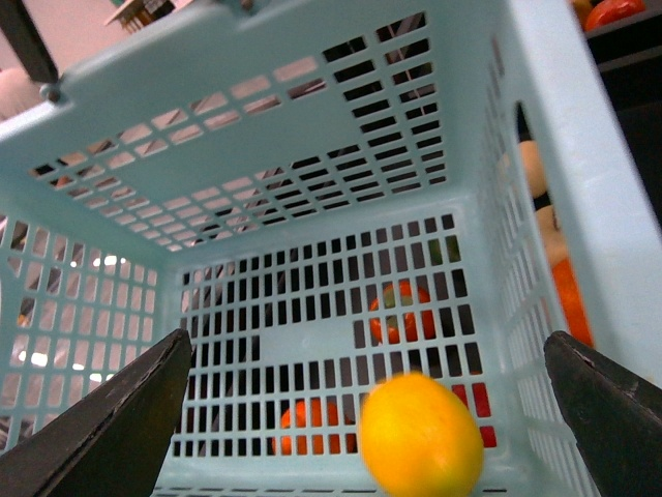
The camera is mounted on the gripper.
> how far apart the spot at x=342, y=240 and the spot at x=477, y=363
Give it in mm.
150 millimetres
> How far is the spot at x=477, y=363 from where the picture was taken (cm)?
31 centimetres
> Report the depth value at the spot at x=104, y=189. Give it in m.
0.32 metres
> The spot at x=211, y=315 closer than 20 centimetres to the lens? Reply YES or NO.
NO
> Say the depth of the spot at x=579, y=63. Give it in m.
0.14 metres
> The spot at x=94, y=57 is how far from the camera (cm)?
23 centimetres
